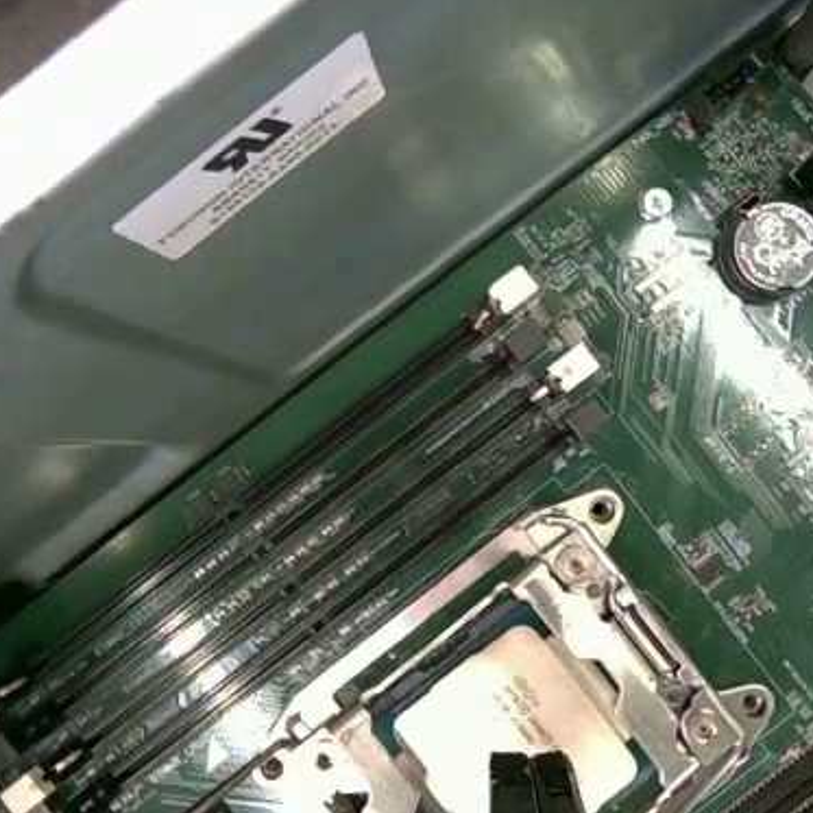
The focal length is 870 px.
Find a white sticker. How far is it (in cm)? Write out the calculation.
Pixel: (341, 88)
Edge pixels: (142, 244), (373, 61)
Size in pixels = sqrt((373 - 142)^2 + (244 - 61)^2) = 295 px
True size ≈ 3.0 cm
Depth = focal length * true size / size in pixels = 870 * 3.0 / 295 = 8.8 cm
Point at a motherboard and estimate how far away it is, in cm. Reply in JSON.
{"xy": [685, 498], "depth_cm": 19.4}
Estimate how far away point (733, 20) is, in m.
0.180
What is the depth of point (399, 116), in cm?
10.4
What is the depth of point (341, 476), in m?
0.192
